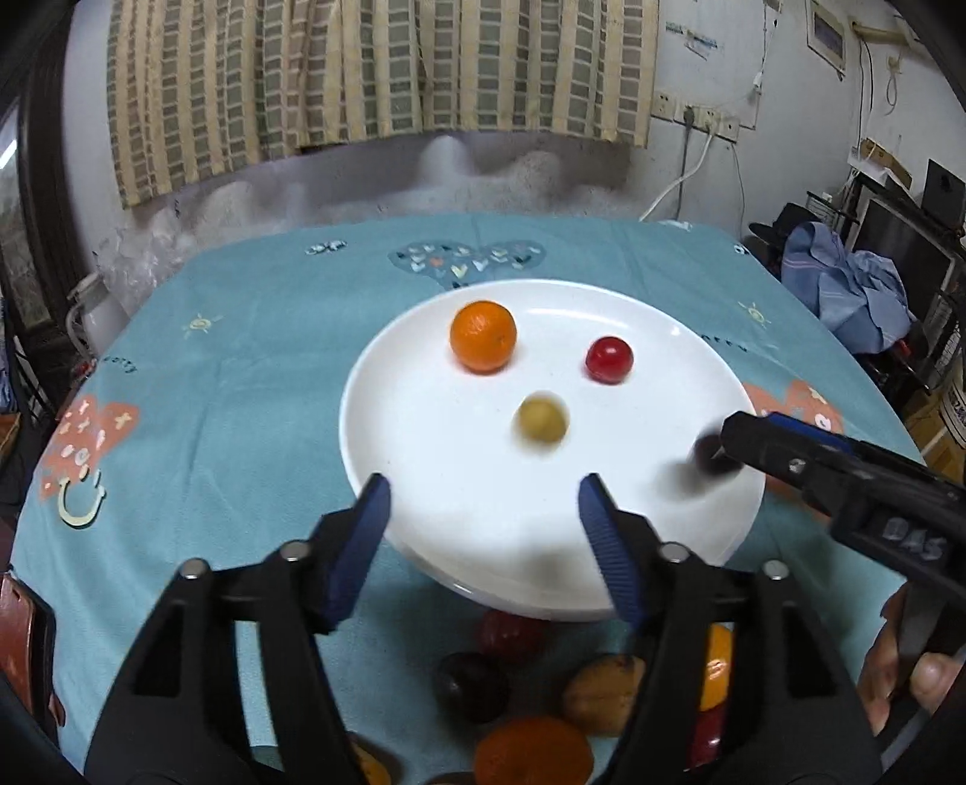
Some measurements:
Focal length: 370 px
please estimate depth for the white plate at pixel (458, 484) 194 mm
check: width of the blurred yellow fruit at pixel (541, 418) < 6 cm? yep
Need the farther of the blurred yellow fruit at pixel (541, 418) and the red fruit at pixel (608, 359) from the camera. the red fruit
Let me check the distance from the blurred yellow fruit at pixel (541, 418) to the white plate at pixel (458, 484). 56 mm
